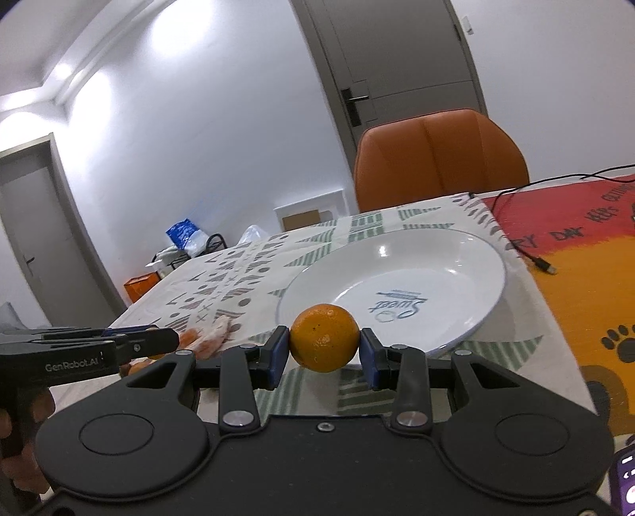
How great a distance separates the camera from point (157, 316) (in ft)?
1.403

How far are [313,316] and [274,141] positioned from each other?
1765 millimetres

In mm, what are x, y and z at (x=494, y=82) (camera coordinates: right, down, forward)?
(852, -907, 1114)

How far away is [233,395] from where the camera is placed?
0.064 m

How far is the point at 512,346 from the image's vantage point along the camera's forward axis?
0.183m

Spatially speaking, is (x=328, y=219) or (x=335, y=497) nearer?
(x=335, y=497)

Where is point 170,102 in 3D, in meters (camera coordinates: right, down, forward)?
(-1.080, -1.111, 1.639)

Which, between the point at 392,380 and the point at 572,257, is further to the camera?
the point at 572,257

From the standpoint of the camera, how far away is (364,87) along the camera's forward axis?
1456mm

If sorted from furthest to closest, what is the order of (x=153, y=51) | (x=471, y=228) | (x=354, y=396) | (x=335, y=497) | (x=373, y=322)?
(x=153, y=51) → (x=471, y=228) → (x=373, y=322) → (x=354, y=396) → (x=335, y=497)

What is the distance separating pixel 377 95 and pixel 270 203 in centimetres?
94.7

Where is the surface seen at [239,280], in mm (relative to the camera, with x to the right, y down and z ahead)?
(-136, 28, 455)

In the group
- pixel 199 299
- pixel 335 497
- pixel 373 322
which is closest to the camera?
pixel 335 497

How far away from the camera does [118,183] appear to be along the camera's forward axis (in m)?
2.001

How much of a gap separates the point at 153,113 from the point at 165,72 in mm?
316

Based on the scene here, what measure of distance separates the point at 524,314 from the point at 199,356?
31.3 cm

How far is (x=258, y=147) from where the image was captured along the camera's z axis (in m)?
1.722

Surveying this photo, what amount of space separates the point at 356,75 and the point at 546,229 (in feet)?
4.959

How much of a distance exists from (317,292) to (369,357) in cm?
20.5

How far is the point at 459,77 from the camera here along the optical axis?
1.315 m

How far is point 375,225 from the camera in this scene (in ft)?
1.553

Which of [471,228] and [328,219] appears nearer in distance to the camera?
[471,228]

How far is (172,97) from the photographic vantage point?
162.2cm
